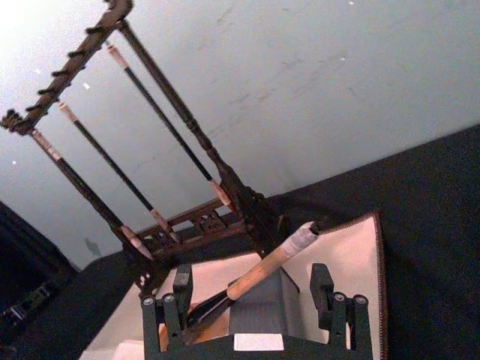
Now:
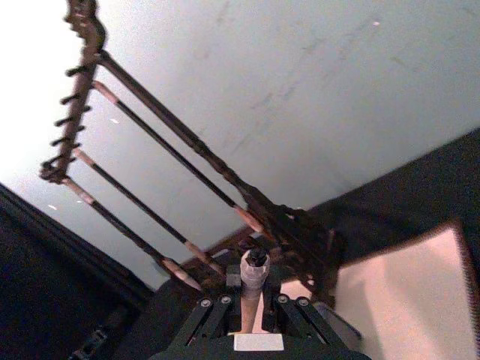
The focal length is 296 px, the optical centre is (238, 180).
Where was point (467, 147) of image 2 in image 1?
[388, 165]
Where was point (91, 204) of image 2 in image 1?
[57, 161]
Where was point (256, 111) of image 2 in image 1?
[232, 106]
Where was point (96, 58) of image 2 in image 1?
[117, 24]
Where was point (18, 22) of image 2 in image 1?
out of view
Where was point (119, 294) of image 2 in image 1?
[38, 269]
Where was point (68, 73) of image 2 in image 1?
[87, 31]
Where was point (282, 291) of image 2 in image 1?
[230, 263]
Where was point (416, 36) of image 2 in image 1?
[368, 76]
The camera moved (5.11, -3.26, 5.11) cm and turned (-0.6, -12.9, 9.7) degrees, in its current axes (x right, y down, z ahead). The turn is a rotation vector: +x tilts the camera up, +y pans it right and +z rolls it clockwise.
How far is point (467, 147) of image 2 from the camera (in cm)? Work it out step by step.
In image 1: (388, 165)
Lens distortion: small
With the camera's turn undone = (388, 165) rotated by (0.6, 12.9, -9.7) degrees = (478, 124)
Parallax in y = 124 - 147 = -23 px
Pixels from centre = 124 - 180 = -56 px
Depth = (focal length × move down - pixels from centre × move ahead) / parallax = (296 × (-3.26) - (-56) × 5.11) / (-23) = (-964.96 - (-286.16)) / (-23) = -678.8 / (-23) = 29.5 cm
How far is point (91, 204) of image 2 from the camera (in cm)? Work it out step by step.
In image 1: (57, 161)
Lens distortion: small
With the camera's turn undone = (57, 161) rotated by (0.6, 12.9, -9.7) degrees = (138, 182)
Parallax in x = 138 - 91 = 47 px
Pixels from centre = 138 - 238 = -100 px
Depth = (focal length × move right - pixels from centre × move ahead) / parallax = (296 × 5.11 - (-100) × 5.11) / 47 = (1512.56 - (-511)) / 47 = 2023.56 / 47 = 43.1 cm
